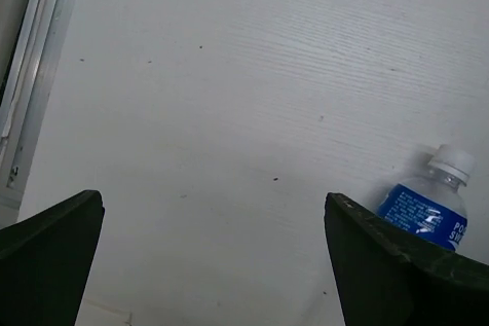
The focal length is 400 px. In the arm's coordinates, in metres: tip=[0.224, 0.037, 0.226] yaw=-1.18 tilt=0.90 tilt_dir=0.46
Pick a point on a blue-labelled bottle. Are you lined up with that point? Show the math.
Blue-labelled bottle: at (423, 219)
Going straight down, the gripper lands at: (241, 178)
Error right in the picture ≈ 0.137 m
Error up in the picture ≈ -0.027 m
Picture right, in the arm's axes = (cos(yaw), sin(yaw)) = (cos(-1.18), sin(-1.18)) = (0.381, -0.925)
Picture up, in the arm's axes = (-sin(yaw), cos(yaw)) = (0.925, 0.381)
Move = error right · picture right + error up · picture up = 0.137 · (0.381, -0.925) + (-0.027) · (0.925, 0.381) = (0.027, -0.137) m
Target = tip + move = (0.224, 0.037) + (0.027, -0.137) = (0.251, -0.100) m
Length of the move = √(0.027² + (-0.137)²) = 0.140 m
Lined up (within 0.02 m)? 0.140 ≥ 0.02, so no
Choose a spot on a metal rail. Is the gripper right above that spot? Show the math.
Metal rail: at (33, 80)
Going straight down, the gripper lands at: (241, 178)
Error right in the picture ≈ -0.215 m
Error up in the picture ≈ 0.097 m
Picture right, in the arm's axes = (cos(yaw), sin(yaw)) = (cos(-1.18), sin(-1.18)) = (0.381, -0.925)
Picture up, in the arm's axes = (-sin(yaw), cos(yaw)) = (0.925, 0.381)
Move = error right · picture right + error up · picture up = -0.215 · (0.381, -0.925) + 0.097 · (0.925, 0.381) = (0.008, 0.236) m
Target = tip + move = (0.224, 0.037) + (0.008, 0.236) = (0.232, 0.273) m
Length of the move = √(0.008² + 0.236²) = 0.236 m
Lined up (within 0.02 m)? 0.236 ≥ 0.02, so no
